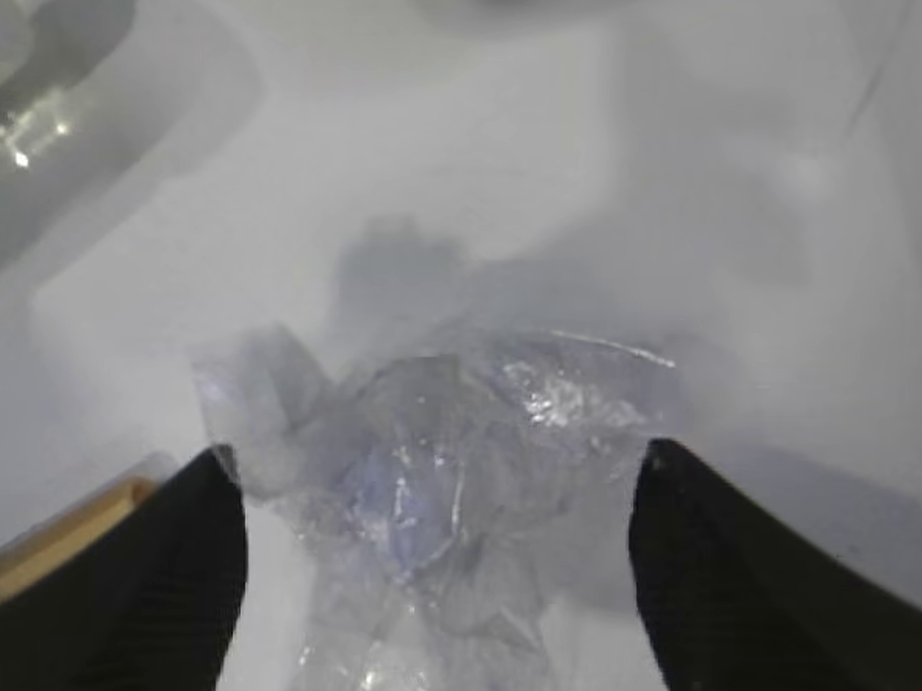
Find the left/right offset of the gold glue stick at (36,559) relative to the tips of the gripper. Use m. left 0.073
In the camera on the hand, the gold glue stick at (36,559) is how much up or down from the gripper center line, in m? down 0.027
From the fingertips, how would one move along the gripper's axes to arrive at the crumpled plastic sheet at (441,474), in m? right 0.001 / down 0.005 / forward 0.003
